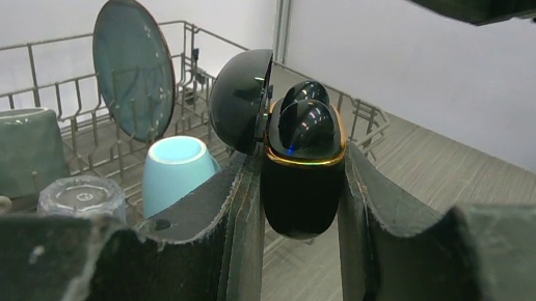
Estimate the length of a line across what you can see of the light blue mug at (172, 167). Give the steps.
Actual size: about 7.2 cm
Edge pixels: (143, 187), (205, 146)
Size in the image = sqrt((205 - 143)^2 + (187 - 146)^2) = 74 px
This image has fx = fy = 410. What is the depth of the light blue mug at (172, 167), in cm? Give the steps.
Distance = focal length * actual size / size in the image = 410 * 7.2 / 74 = 39.9 cm
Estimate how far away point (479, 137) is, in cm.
81.4
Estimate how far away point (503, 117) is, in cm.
77.6
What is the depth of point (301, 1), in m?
0.997
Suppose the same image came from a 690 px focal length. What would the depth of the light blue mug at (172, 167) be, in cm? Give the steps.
Distance = focal length * actual size / size in the image = 690 * 7.2 / 74 = 67.1 cm
